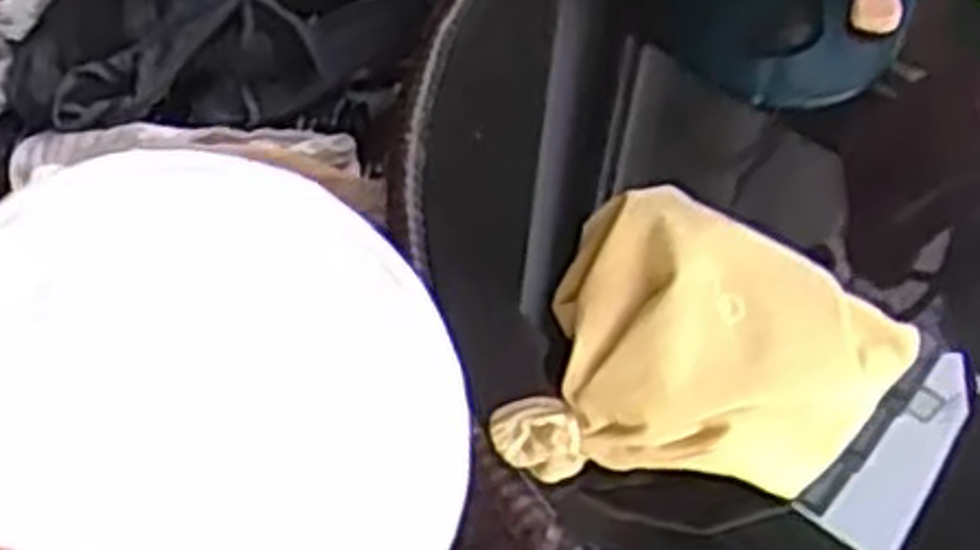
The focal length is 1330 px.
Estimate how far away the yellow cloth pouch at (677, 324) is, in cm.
54.3
